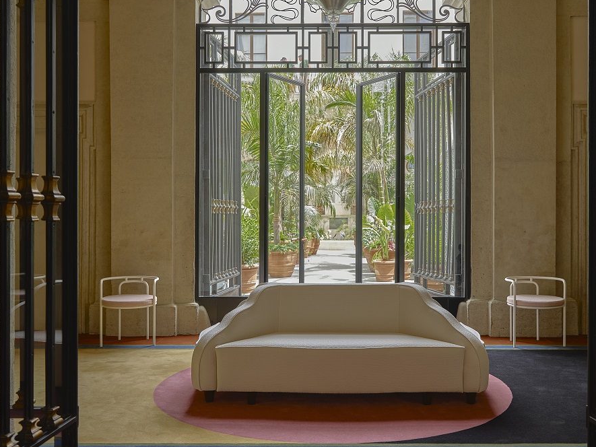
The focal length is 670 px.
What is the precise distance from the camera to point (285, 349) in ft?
14.0

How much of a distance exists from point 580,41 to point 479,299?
2.81 metres

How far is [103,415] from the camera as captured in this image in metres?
4.21

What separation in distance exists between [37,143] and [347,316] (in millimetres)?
3705

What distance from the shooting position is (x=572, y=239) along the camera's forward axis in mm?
6770

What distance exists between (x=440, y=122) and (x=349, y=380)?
3706mm

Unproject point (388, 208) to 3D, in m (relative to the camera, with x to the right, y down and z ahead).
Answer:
(1.57, -0.26, 11.59)

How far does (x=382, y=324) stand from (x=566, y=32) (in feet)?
12.7

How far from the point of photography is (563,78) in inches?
262

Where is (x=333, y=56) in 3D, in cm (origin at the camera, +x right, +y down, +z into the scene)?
(36, -170, 679)

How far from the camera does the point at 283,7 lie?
707 cm

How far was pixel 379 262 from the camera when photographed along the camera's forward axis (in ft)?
34.0

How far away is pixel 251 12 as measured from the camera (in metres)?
7.00

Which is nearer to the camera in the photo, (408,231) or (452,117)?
(452,117)

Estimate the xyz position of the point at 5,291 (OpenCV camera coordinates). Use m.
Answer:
(-0.76, 0.18, 1.81)

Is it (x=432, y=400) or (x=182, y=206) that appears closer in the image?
(x=432, y=400)

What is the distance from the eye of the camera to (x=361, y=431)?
148 inches

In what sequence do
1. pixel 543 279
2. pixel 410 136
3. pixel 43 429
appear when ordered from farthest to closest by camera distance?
pixel 410 136 > pixel 543 279 > pixel 43 429

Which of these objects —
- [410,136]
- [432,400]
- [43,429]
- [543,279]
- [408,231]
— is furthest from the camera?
[410,136]

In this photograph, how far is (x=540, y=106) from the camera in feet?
21.5

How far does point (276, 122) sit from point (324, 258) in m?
2.87

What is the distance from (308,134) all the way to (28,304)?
12.5 m

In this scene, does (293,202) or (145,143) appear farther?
(293,202)
